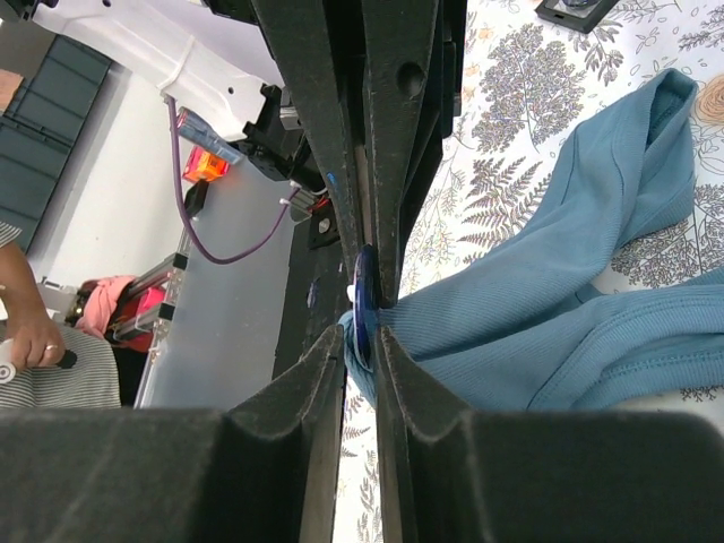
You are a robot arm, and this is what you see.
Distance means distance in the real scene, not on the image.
Distance, point column 364, row 214 to point column 628, row 249?

0.219 m

Determine whether point column 651, row 453 is positioned at a distance of less than 0.015 m from the camera.

No

nearer the camera? point column 683, row 444 or point column 421, row 166

Point column 683, row 444

How far into the scene is point column 156, row 358, counting from the camera?

0.841 m

Could you estimate how far point column 364, row 214 is from the camera?

0.158 m

Guess how far point column 628, row 249 is from the lens.

0.290 m

How far off is point column 332, row 186 from whoever took this picture?

0.152 m

Between point column 683, row 444 and point column 156, row 358, how far is it?

0.919 m

